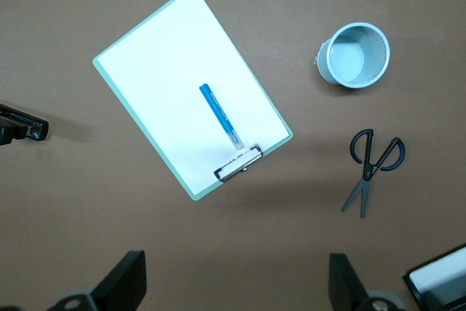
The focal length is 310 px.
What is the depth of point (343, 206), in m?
0.578
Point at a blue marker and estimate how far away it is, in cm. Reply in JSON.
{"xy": [209, 96], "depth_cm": 53.7}
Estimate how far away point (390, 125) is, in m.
0.551
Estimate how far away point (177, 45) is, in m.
0.536
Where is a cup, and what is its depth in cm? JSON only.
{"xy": [353, 60], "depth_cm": 52.6}
